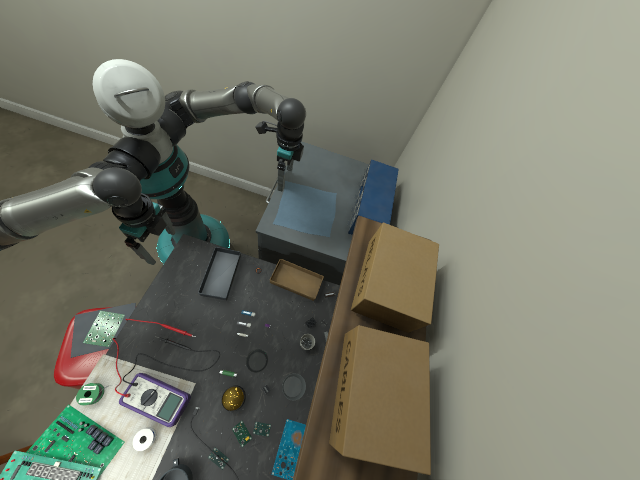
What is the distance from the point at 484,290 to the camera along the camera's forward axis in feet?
1.516

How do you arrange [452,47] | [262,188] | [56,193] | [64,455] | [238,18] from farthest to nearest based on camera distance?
[262,188] > [238,18] > [452,47] > [64,455] > [56,193]

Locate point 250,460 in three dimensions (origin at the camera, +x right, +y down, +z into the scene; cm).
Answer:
(-20.5, 64.9, 78.2)

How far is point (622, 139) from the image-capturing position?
0.315 m

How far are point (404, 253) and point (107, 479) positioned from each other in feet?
3.202

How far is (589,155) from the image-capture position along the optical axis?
350mm

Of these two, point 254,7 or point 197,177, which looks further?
point 197,177

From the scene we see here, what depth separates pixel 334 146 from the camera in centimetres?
153.5

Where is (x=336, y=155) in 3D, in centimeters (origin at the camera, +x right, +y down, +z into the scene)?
(8.3, -42.6, 134.1)

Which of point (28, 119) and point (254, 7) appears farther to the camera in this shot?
point (28, 119)

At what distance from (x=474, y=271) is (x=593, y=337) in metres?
0.232

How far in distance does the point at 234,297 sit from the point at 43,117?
2.330 metres

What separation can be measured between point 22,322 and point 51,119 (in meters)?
1.528

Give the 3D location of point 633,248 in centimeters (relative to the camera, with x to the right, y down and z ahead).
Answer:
(31.7, 0.9, 26.9)

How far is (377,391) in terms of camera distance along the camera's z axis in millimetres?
411

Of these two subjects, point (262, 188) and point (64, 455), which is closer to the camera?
point (64, 455)

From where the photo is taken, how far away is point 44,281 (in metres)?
1.531

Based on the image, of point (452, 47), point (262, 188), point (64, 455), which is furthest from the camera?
point (262, 188)

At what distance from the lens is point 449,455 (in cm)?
41.8

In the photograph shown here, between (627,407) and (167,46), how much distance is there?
6.030 ft

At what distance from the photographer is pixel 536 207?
0.409m

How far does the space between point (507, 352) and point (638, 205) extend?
0.228m

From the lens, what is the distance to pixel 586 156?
354 mm
